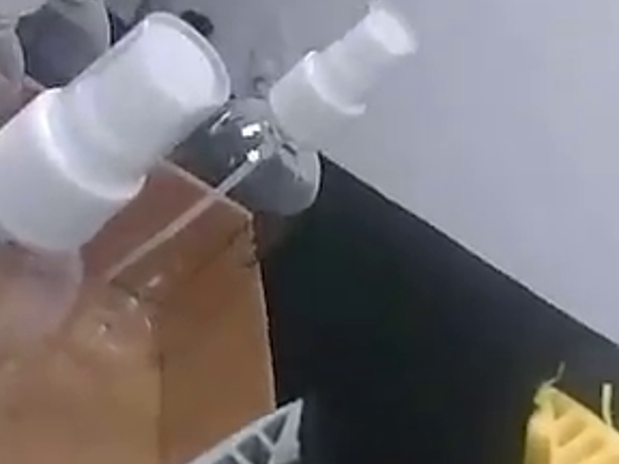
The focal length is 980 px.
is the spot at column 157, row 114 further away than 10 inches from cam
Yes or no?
No.
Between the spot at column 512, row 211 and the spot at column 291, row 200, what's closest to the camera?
The spot at column 291, row 200.
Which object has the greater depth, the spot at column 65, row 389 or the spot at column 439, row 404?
The spot at column 439, row 404.
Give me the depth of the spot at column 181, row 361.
12.6 inches.
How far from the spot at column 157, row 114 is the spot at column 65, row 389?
6.4 inches.
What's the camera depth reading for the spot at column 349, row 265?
19.5 inches.
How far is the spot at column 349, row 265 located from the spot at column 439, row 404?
3.3 inches.
